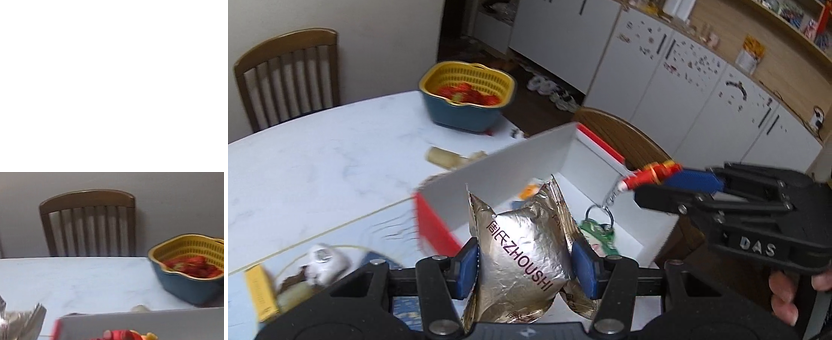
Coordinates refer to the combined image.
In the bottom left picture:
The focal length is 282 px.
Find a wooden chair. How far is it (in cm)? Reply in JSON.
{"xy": [89, 223], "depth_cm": 135.5}
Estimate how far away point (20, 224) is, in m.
1.417
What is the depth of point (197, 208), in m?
1.330
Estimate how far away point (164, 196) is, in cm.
131.1
